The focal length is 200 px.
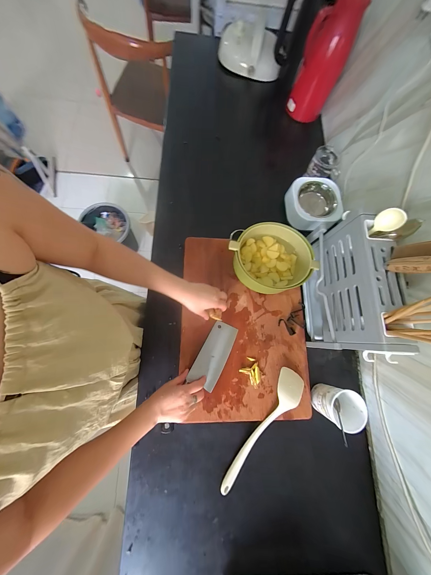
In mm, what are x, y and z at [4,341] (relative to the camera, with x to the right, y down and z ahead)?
(-186, 47, 178)

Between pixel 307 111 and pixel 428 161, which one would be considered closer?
pixel 428 161

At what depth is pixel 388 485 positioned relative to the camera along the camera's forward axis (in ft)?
1.568

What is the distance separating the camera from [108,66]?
2.961 feet

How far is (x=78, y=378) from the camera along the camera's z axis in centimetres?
23.5

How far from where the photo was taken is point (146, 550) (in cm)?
44.7

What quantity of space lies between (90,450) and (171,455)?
0.719 ft

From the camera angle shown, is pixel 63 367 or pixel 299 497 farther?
pixel 299 497

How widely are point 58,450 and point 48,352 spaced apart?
120 mm

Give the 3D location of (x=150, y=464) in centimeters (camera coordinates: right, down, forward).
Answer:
(-15.5, 41.8, 47.7)

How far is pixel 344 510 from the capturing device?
497 millimetres

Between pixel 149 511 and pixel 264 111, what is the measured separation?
136.3 cm

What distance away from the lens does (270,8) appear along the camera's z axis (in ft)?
2.561

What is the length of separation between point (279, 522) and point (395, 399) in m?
0.403

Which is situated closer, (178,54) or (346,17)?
(346,17)

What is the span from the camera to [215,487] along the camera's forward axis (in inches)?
18.74

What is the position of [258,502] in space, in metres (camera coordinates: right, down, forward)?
(0.106, 0.527, 0.495)

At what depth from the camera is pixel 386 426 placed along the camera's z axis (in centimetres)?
49.2

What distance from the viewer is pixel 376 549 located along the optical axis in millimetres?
466

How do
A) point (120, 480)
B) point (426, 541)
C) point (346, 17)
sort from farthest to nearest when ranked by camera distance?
1. point (120, 480)
2. point (346, 17)
3. point (426, 541)

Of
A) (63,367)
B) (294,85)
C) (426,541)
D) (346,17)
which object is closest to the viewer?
(63,367)

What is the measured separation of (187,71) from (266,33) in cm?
33.2

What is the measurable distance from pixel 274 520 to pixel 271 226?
0.719 metres
